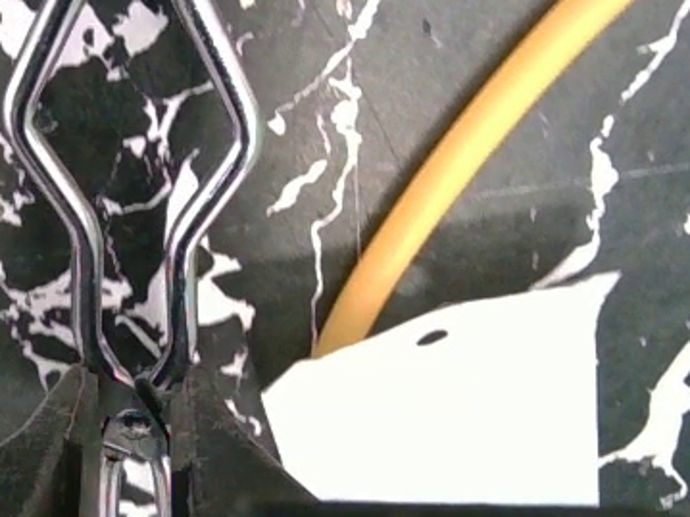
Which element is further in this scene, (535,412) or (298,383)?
(535,412)

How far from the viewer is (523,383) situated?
0.157 meters

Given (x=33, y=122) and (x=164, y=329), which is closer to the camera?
(x=33, y=122)

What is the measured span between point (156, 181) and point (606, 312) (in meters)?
0.084

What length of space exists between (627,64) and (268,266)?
6.3 cm

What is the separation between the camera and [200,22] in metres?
0.119

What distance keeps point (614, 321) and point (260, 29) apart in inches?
3.30

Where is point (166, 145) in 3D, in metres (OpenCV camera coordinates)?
(-0.028, -0.018, 0.130)

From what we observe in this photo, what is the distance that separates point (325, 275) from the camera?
0.480 ft

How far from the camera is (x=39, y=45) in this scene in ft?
0.385

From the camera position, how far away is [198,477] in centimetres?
8.8

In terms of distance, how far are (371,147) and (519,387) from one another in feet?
0.175

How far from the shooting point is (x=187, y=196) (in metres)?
0.135

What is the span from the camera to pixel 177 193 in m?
0.134

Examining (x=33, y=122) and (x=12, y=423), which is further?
(x=12, y=423)

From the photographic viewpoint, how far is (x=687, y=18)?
0.134 m

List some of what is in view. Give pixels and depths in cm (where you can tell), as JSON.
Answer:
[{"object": "small clear bag", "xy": [462, 414]}, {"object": "metal scissors", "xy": [87, 243], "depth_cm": 13.3}]

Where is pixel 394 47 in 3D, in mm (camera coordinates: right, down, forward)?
(7, -31, 128)
